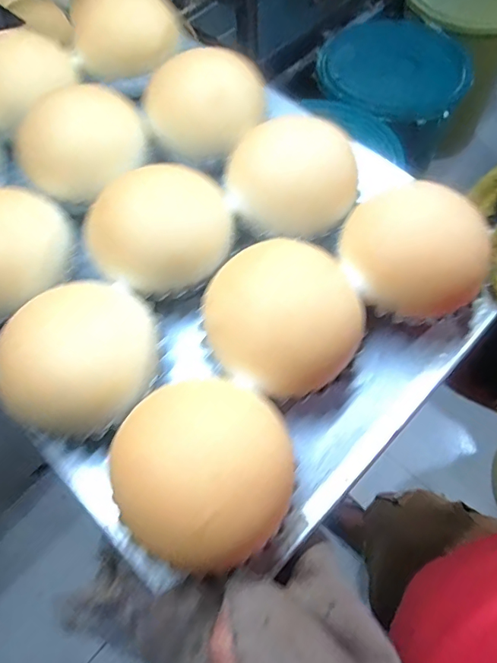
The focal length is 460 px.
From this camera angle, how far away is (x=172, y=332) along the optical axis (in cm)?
32.8

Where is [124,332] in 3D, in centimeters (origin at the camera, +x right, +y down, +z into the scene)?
(-7.6, 0.1, 28.5)

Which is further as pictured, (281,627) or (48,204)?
(48,204)

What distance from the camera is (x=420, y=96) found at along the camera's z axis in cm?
124.1

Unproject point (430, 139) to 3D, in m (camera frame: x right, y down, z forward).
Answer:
(0.684, -0.721, 1.745)

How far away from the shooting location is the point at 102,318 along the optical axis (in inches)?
11.18

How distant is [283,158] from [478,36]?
149.9 cm

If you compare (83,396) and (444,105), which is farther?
(444,105)

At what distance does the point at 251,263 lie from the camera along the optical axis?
28.3 cm

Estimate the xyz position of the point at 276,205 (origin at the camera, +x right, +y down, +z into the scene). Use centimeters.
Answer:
(2.0, -8.9, 32.7)

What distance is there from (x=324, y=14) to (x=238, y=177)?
1.24 m

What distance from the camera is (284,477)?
24.2 centimetres

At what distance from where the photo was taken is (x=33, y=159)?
1.090ft

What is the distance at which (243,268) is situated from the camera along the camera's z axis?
28.0 centimetres

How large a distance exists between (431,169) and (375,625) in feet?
6.15

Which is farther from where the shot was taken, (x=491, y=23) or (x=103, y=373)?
(x=491, y=23)

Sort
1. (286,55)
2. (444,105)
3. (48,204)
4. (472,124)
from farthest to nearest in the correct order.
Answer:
(472,124) → (286,55) → (444,105) → (48,204)

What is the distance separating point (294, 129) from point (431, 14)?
1426 mm

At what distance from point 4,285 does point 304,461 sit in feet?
0.71

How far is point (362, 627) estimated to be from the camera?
262 mm

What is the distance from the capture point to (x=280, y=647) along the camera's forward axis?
22.0cm

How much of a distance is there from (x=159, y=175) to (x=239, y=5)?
0.54m

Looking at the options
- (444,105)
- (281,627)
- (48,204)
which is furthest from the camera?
(444,105)
